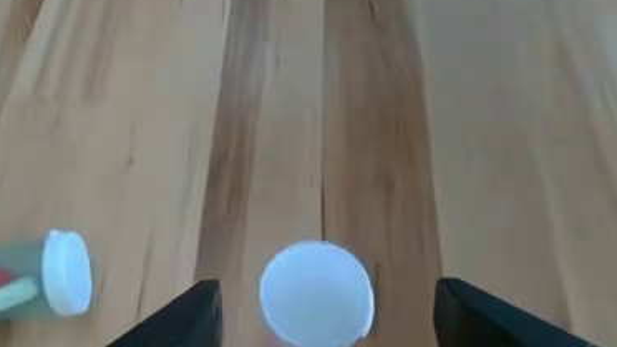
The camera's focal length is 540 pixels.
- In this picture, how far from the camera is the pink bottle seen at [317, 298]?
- The camera is 0.123 m from the pink bottle seen at [317, 298].
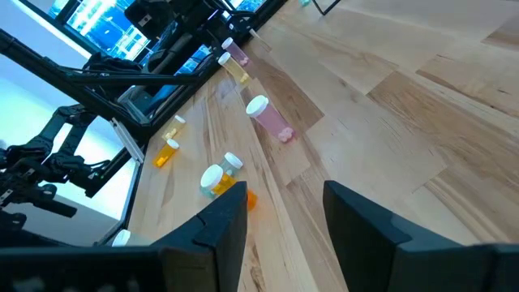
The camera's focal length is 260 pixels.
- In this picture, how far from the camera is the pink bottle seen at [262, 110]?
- The camera is 0.284 m from the pink bottle seen at [262, 110].
